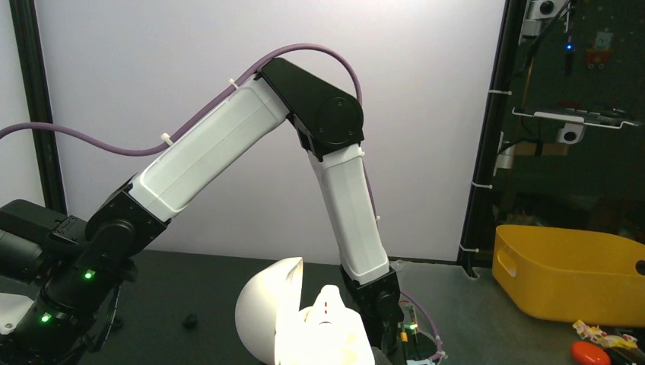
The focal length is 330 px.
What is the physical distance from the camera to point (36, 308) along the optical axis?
0.323 meters

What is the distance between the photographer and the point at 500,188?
0.776m

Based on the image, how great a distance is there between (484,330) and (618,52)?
0.661 m

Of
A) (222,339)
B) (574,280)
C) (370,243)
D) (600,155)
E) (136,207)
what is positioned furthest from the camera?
(600,155)

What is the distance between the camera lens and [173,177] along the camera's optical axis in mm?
336

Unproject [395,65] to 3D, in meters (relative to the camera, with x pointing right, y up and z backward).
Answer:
(0.152, 0.261, -0.717)

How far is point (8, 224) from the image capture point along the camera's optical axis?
306 millimetres

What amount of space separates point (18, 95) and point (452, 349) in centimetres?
100.0

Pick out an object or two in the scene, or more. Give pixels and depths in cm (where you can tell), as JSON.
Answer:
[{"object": "charging case", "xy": [335, 334]}, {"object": "yellow bin", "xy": [567, 274], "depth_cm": 57.2}]

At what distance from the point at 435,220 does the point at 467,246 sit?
0.098 meters

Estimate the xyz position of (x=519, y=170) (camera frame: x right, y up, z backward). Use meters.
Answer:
(0.462, 0.034, -0.780)

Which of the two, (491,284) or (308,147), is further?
(491,284)

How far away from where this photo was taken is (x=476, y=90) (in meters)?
0.725

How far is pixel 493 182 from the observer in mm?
760

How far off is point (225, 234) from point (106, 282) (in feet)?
1.615

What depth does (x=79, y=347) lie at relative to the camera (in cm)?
35.7

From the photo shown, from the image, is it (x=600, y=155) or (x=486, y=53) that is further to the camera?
(x=600, y=155)

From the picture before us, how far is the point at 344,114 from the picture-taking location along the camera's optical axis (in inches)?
14.02
